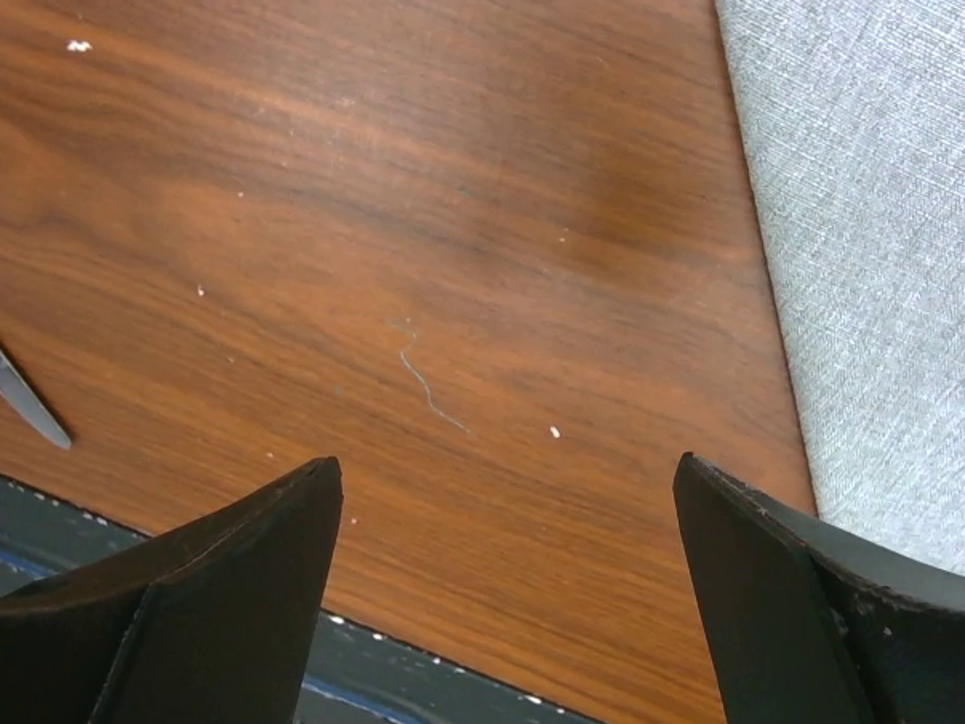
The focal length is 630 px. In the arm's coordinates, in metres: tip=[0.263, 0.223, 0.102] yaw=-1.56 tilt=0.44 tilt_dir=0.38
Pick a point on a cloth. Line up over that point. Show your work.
Cloth: pixel (874, 103)
Where the gripper would land: (551, 331)
Offset right in the picture ~ 0.090 m
Offset up in the picture ~ 0.077 m
Picture right, in the arm's axes = (cos(yaw), sin(yaw)) = (cos(-1.56), sin(-1.56)) = (0.011, -1.000)
Picture up, in the arm's axes = (-sin(yaw), cos(yaw)) = (1.000, 0.011)
Move = offset right * picture right + offset up * picture up = 0.090 * (0.011, -1.000) + 0.077 * (1.000, 0.011) = (0.078, -0.089) m
Target = tip + move = (0.263, 0.223) + (0.078, -0.089) = (0.341, 0.134) m
Distance to move = sqrt(0.078**2 + (-0.089)**2) = 0.118 m
Lined up before the move (within 0.02 m)? 0.118 >= 0.02, so no
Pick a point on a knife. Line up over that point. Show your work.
Knife: pixel (4, 375)
Where the gripper would land: (551, 331)
Offset right in the picture ~ -0.250 m
Offset up in the picture ~ -0.037 m
Picture right, in the arm's axes = (cos(yaw), sin(yaw)) = (cos(-1.56), sin(-1.56)) = (0.011, -1.000)
Picture up, in the arm's axes = (-sin(yaw), cos(yaw)) = (1.000, 0.011)
Move = offset right * picture right + offset up * picture up = -0.250 * (0.011, -1.000) + (-0.037) * (1.000, 0.011) = (-0.040, 0.250) m
Target = tip + move = (0.263, 0.223) + (-0.040, 0.250) = (0.223, 0.473) m
Distance to move = sqrt((-0.040)**2 + 0.250**2) = 0.253 m
Lined up before the move (within 0.02 m)? 0.253 >= 0.02, so no
